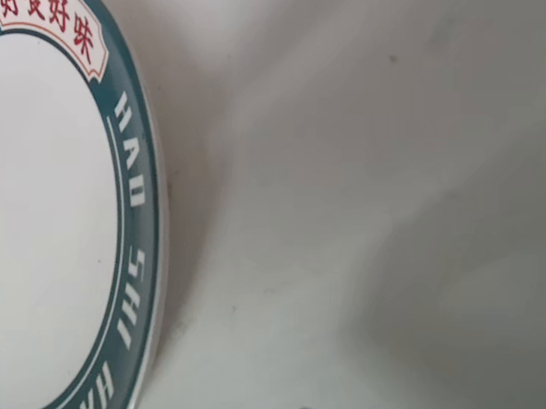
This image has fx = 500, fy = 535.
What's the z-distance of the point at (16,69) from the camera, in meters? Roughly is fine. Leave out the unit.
0.17
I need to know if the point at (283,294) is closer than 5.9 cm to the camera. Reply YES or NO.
NO
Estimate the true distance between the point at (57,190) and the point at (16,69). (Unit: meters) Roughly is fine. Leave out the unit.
0.05
